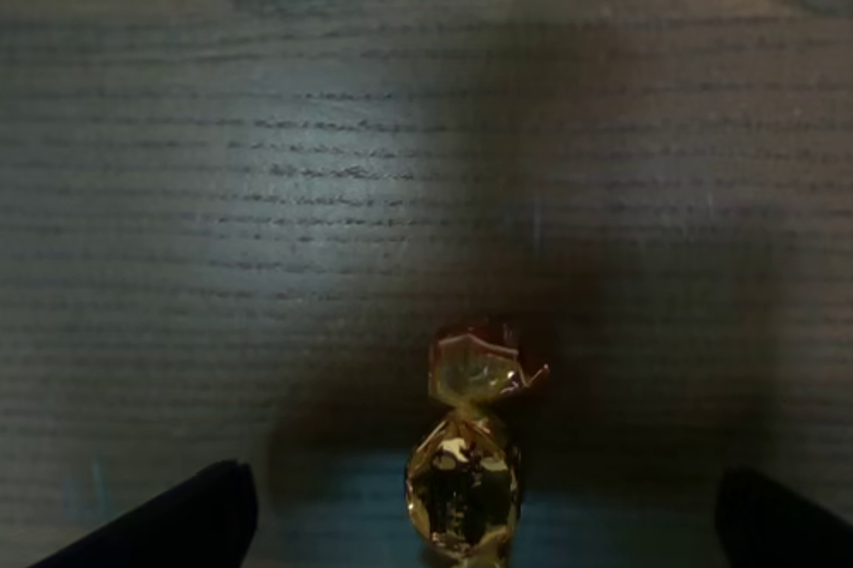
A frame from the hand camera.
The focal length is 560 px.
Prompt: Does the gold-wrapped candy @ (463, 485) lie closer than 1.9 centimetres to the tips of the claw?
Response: Yes.

